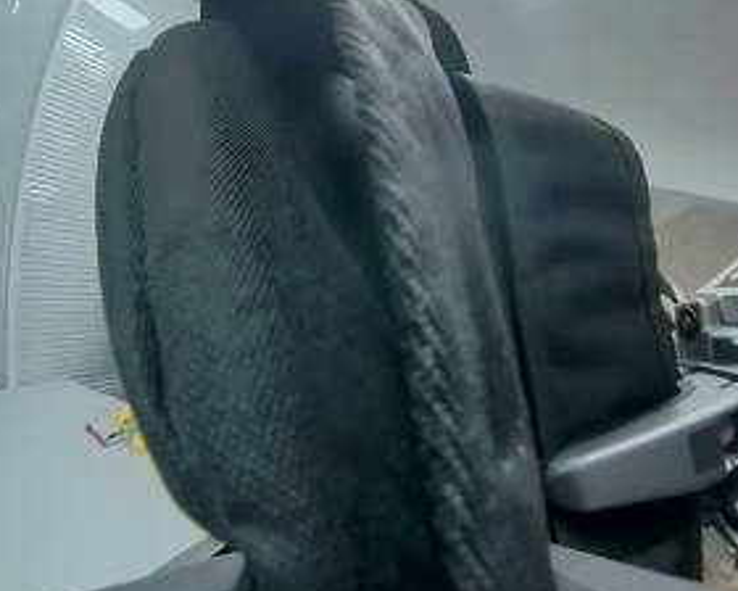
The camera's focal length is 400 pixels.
<question>the depth at the spot at pixel (686, 465)? (Unit: feet)</question>
<answer>Looks like 0.4 ft.</answer>
<question>the depth at the spot at pixel (620, 109)? (Unit: feet)</question>
<answer>Looks like 7.2 ft.</answer>
<question>Which lies at a shorter distance from the camera: the spot at pixel (227, 444) or the spot at pixel (96, 101)?</question>
<answer>That's the spot at pixel (227, 444).</answer>
<question>Distance of the spot at pixel (280, 346) from the lens? (Unit: feet)</question>
<answer>The camera is 0.2 ft from the spot at pixel (280, 346).</answer>
<question>Find the distance between the spot at pixel (544, 35) and the camera. (Unit: feet)</question>
<answer>Depth: 7.4 ft.</answer>
<question>Report the point-to-point distance between the spot at pixel (544, 35) and the spot at pixel (686, 465). (Unit: feet)</question>
<answer>roughly 9.7 ft</answer>
